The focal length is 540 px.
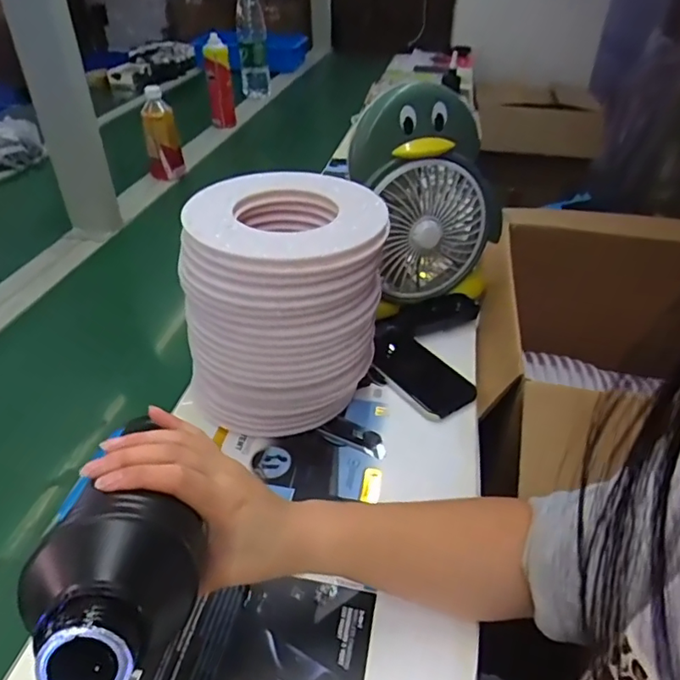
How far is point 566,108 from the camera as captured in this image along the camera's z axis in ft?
6.976

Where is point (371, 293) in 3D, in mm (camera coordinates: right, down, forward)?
(32, -46, 541)

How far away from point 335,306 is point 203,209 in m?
0.161

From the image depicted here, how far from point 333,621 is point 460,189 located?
1.879 ft

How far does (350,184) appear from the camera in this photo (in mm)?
577

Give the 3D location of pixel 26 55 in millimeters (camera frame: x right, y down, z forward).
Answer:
(-477, -433, 825)

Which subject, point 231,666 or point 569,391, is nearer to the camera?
point 231,666

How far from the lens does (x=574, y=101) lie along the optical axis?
2127 millimetres

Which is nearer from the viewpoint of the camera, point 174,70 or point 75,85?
point 75,85

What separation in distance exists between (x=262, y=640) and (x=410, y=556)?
5.34 inches

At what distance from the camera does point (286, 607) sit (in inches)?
17.43

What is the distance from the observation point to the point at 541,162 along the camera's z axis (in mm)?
2154

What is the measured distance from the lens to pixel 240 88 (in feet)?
5.866

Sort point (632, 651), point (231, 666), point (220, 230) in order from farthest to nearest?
point (220, 230) → point (231, 666) → point (632, 651)

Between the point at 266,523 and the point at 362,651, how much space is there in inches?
5.82

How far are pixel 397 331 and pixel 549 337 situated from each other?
0.333 m

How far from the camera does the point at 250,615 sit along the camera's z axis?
438 mm

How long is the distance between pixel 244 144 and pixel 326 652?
1342 millimetres

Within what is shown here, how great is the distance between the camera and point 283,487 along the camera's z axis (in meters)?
0.534

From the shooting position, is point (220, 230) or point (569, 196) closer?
point (220, 230)

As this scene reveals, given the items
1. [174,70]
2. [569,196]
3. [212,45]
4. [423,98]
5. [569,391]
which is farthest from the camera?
[569,196]

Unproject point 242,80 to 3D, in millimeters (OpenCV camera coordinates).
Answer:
(-318, -849, 1777)

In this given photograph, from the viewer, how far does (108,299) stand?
88.3 centimetres
